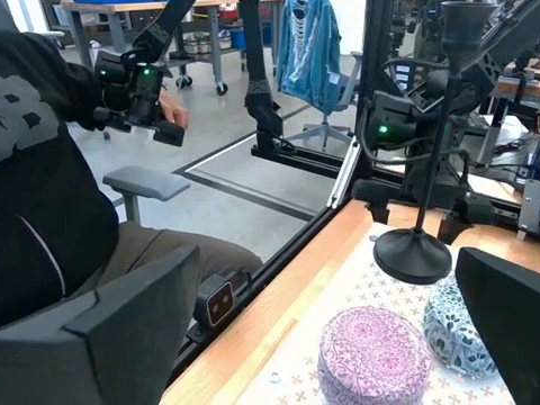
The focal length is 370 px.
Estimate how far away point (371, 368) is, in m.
0.190
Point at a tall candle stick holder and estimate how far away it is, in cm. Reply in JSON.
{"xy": [414, 258], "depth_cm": 30.5}
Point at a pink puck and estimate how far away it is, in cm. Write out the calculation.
Location: (374, 354)
Edges: (318, 354), (430, 354)
Span in pixels = 430 - 318 = 112 px
Actual span: about 6.1 cm
Depth = focal length * actual span / span in pixels = 370 * 6.1 / 112 = 20.2 cm
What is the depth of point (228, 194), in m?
2.354
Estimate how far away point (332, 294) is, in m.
0.290
